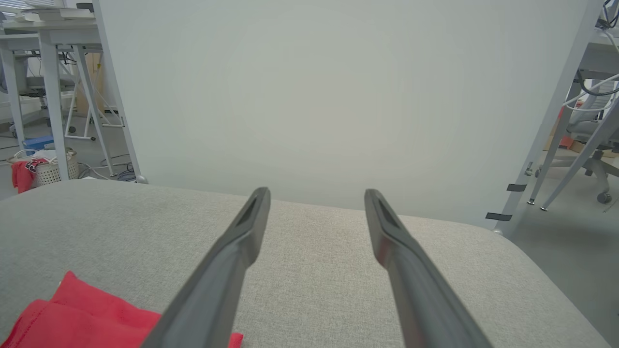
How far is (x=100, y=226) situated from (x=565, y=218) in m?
1.967

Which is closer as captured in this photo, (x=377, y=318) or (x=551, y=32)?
(x=377, y=318)

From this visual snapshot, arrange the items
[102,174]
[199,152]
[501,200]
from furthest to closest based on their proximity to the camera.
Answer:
[102,174] > [199,152] > [501,200]

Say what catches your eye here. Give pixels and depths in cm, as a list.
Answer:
- garment (82, 314): 22.8 cm

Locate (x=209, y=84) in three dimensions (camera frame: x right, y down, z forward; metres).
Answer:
(-0.277, -0.248, 0.654)

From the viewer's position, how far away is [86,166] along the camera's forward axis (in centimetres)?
153.0

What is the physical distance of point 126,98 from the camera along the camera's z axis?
734mm

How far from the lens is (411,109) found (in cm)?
57.1

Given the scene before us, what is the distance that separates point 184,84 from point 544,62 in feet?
2.884

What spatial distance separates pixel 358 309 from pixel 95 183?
647 mm

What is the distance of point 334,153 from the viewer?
2.163 feet

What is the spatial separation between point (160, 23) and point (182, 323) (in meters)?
0.795

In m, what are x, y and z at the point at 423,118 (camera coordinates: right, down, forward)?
(0.281, -0.133, 0.573)

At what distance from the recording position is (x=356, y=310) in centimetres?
27.6

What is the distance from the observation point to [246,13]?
1.832 feet

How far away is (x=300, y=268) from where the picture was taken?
0.330 meters

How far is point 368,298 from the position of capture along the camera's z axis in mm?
291

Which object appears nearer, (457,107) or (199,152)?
(457,107)
